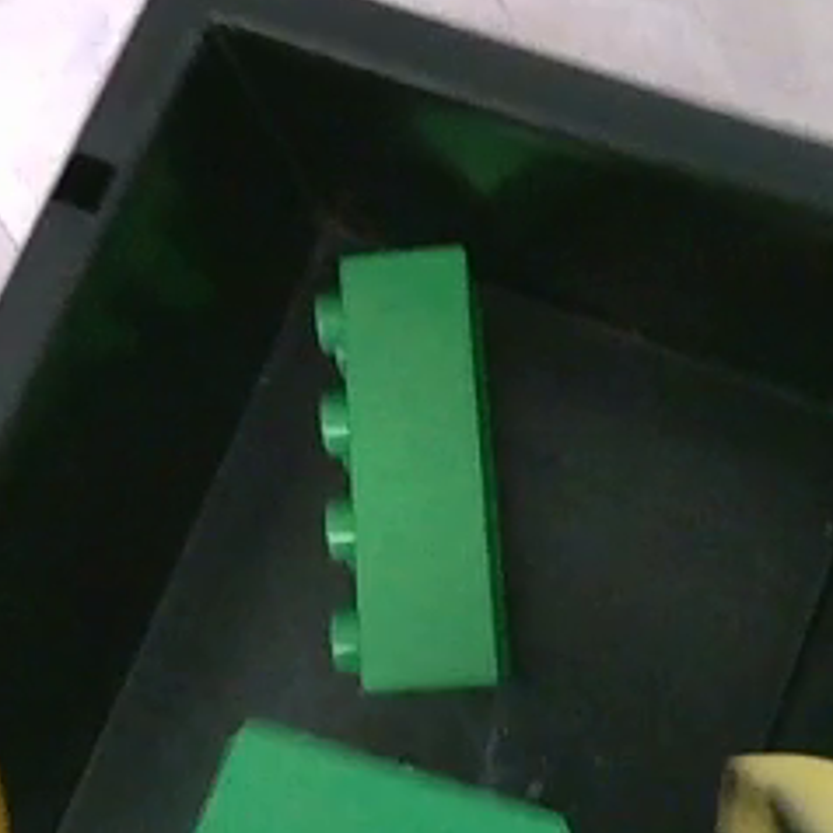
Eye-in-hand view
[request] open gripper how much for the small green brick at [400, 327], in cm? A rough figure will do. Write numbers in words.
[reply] Two centimetres.
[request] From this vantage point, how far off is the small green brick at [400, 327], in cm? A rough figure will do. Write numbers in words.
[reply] Twenty centimetres.
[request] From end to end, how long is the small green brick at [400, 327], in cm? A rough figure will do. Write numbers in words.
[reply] Six centimetres.
